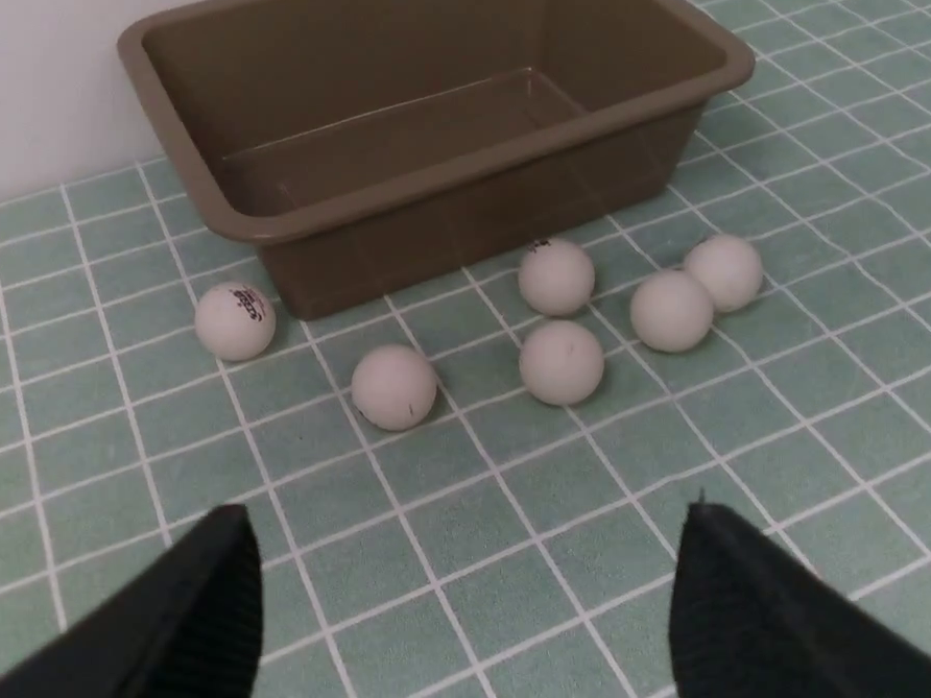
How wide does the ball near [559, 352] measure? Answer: Approximately 3.9cm.
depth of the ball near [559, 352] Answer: Approximately 43.5cm.
